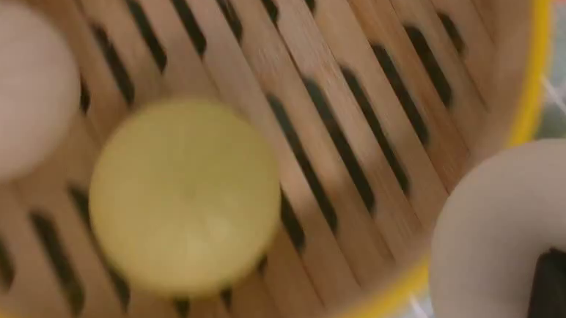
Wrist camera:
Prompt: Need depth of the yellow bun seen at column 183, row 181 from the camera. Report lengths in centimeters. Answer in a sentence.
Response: The camera depth at the yellow bun seen at column 183, row 181 is 17.9 centimetres.

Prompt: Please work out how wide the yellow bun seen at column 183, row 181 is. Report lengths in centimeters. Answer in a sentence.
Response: To grasp the yellow bun seen at column 183, row 181, the gripper must open about 5.3 centimetres.

